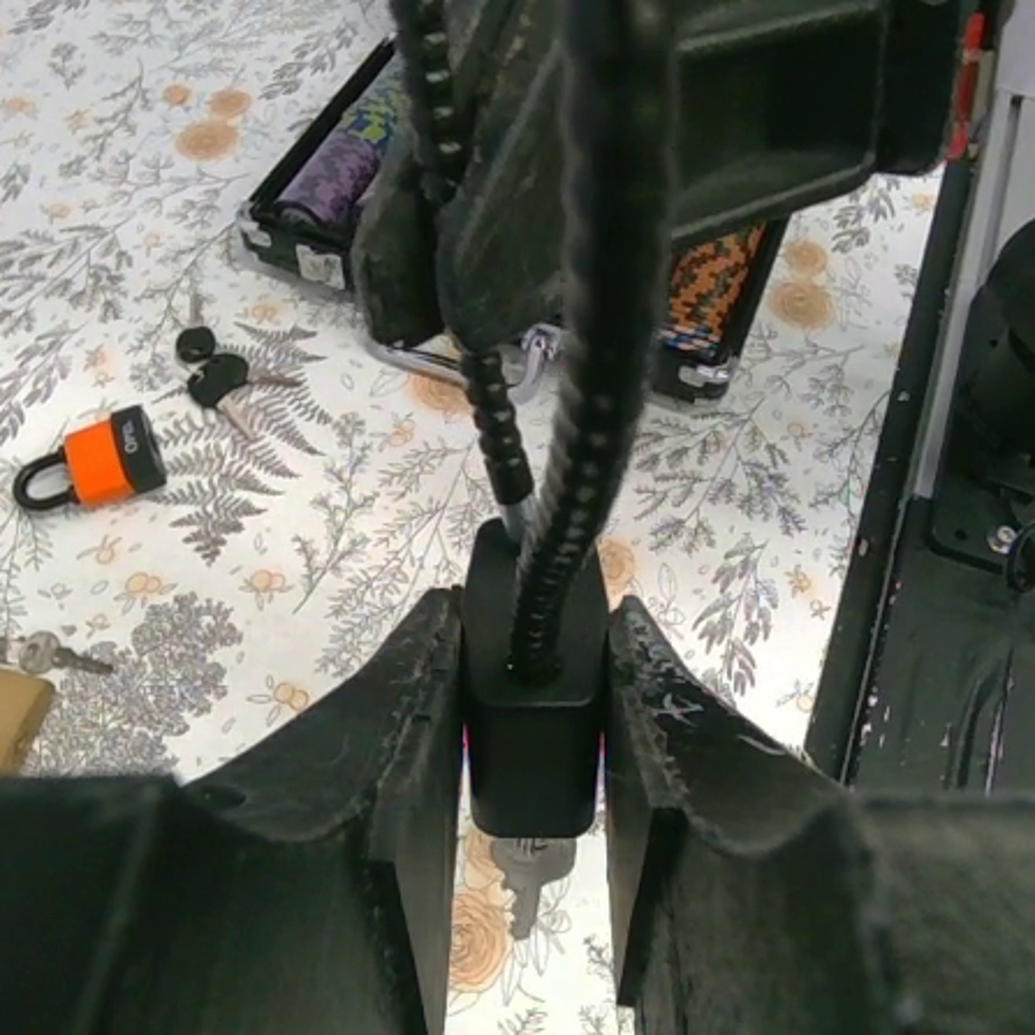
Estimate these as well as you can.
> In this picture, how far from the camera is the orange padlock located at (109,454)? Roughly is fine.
50 centimeters
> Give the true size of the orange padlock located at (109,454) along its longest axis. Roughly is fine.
8 centimeters
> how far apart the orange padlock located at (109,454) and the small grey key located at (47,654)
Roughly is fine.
10 centimeters
